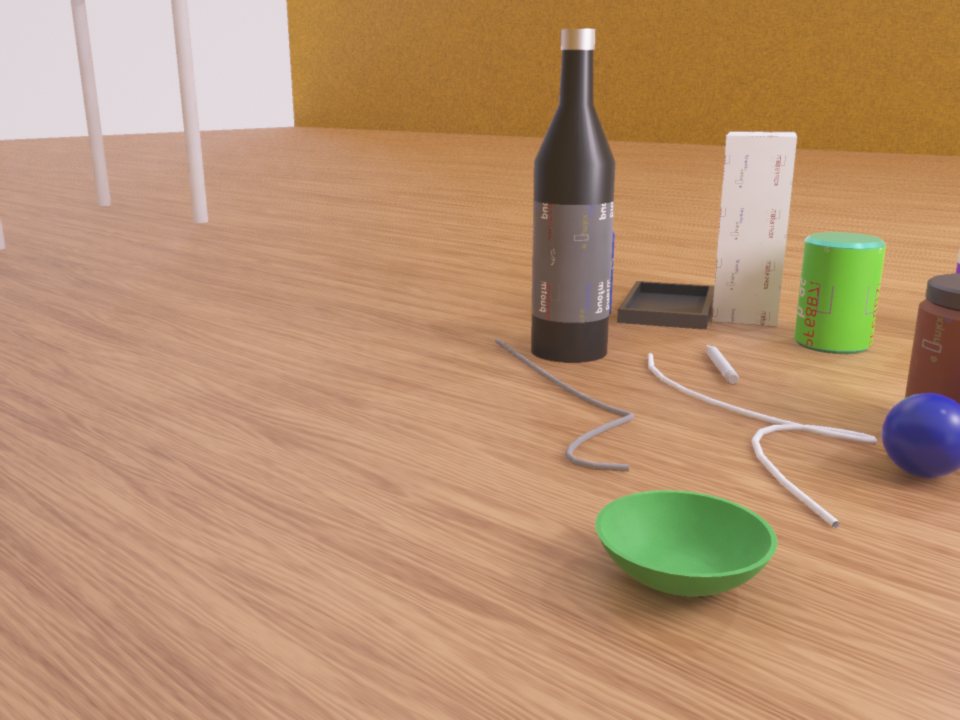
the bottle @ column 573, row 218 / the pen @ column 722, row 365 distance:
19 centimeters
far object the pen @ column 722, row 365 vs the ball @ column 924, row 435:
The pen
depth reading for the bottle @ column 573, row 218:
80 centimeters
